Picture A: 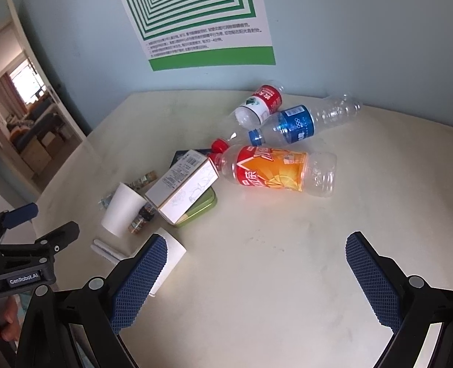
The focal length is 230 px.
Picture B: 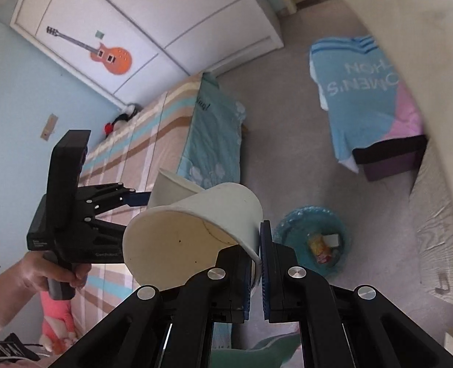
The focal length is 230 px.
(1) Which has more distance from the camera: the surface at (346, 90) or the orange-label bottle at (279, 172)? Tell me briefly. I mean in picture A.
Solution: The surface at (346, 90), by depth.
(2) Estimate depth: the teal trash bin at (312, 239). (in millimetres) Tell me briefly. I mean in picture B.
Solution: Its depth is about 755 millimetres.
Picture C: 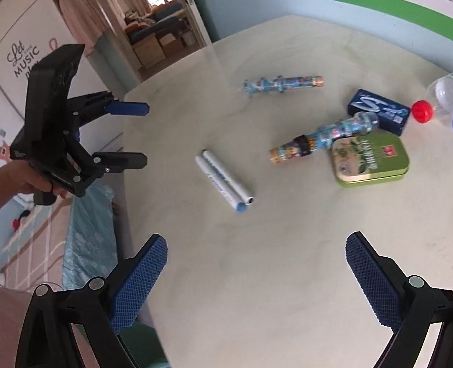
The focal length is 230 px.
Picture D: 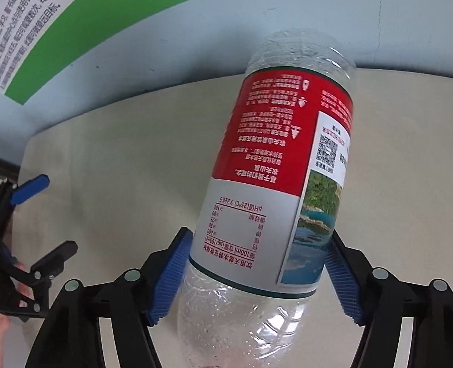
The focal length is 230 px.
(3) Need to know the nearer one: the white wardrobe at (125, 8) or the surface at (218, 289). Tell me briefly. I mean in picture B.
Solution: The surface at (218, 289) is nearer the lens.
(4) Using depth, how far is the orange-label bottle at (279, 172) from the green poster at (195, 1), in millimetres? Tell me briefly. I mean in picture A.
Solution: Roughly 487 millimetres in a straight line.
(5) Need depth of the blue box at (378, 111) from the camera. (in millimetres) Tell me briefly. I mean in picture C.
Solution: Its depth is about 245 millimetres.
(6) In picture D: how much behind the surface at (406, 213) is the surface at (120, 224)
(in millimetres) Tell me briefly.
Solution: I'd say 84 millimetres.
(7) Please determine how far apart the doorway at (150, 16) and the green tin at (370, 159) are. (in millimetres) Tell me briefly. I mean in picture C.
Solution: ~4836 millimetres
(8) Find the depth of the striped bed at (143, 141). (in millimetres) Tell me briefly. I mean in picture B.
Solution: Maybe 1101 millimetres.
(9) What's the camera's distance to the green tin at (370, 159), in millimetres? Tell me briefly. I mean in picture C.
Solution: Roughly 210 millimetres.
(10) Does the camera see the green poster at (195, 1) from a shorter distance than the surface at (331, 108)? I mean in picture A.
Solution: No
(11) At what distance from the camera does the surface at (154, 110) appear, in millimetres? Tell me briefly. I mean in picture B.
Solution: Around 1156 millimetres.
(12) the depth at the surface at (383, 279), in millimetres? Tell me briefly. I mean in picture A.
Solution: That's 64 millimetres.
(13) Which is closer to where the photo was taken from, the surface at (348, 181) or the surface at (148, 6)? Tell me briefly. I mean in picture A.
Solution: The closer one is the surface at (348, 181).
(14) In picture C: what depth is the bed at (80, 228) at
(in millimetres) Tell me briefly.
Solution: I'd say 1001 millimetres.
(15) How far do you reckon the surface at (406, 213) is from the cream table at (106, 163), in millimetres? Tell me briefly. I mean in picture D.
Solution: Around 259 millimetres.
